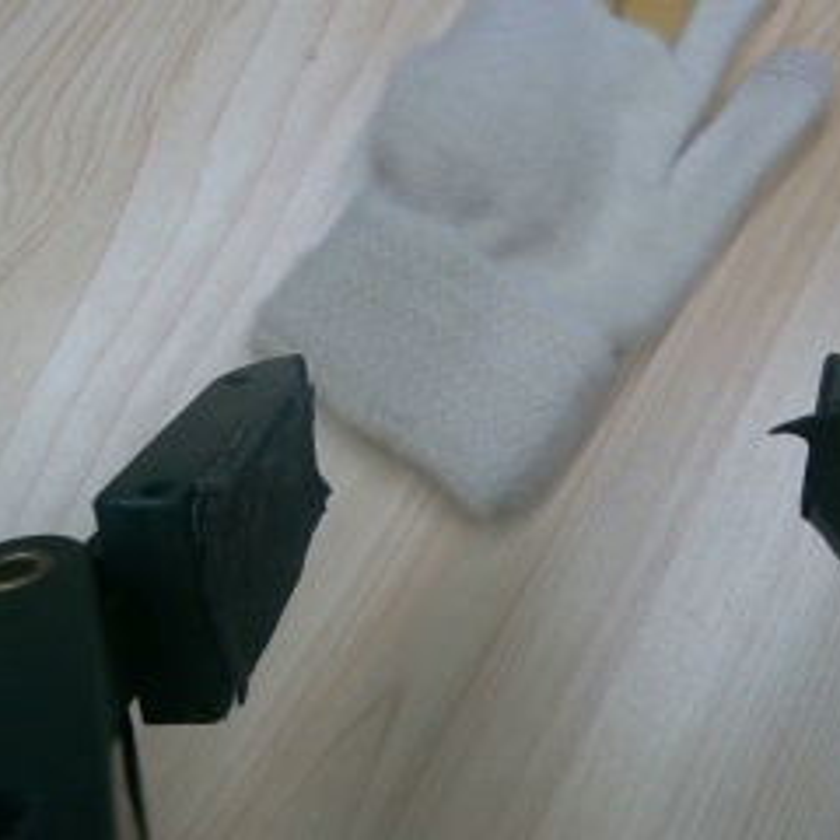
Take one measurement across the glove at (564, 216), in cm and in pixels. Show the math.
Real span ≈ 8.9 cm
Opposite edges: (387, 88), (679, 300)
Span in the image = sqrt((679 - 387)^2 + (300 - 88)^2) = 361 px
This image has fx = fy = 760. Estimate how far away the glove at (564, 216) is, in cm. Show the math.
Distance from the camera = focal length * real span / span in the image = 760 * 8.9 / 361 = 18.7 cm
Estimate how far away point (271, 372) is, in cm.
9.9
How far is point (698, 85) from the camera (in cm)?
21.5
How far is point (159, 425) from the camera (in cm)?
17.8
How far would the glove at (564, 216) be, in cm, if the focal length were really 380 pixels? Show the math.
Distance from the camera = focal length * real span / span in the image = 380 * 8.9 / 361 = 9.4 cm
